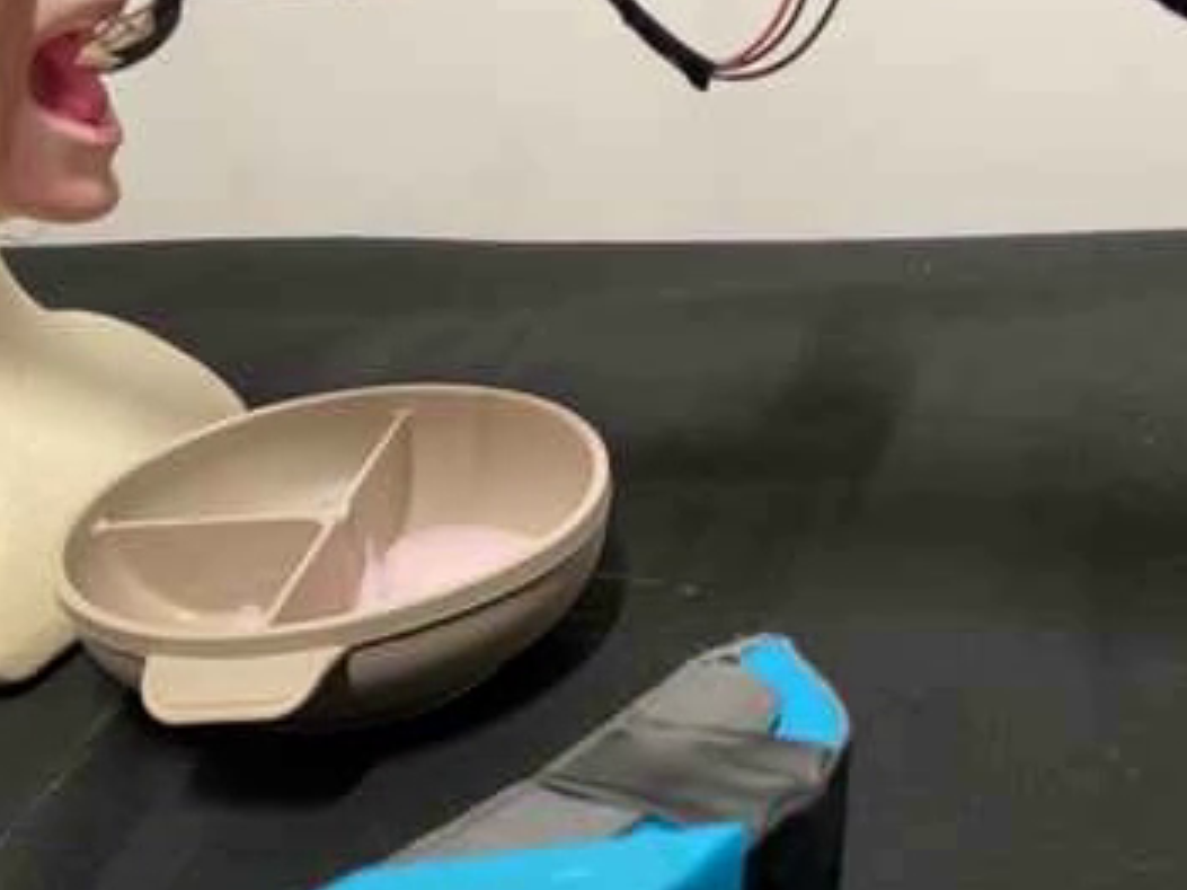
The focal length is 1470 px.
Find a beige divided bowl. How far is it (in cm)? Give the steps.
Pixel: (333, 556)
Edge pixels: (61, 588), (602, 528)
Apparent span = √((602 - 61)² + (588 - 528)²) = 544 px
True span ≈ 16.5 cm
Distance = focal length × true span / apparent span = 1470 × 16.5 / 544 = 44.6 cm
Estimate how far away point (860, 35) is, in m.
0.722
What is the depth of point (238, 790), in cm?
41.1
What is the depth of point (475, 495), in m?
0.527
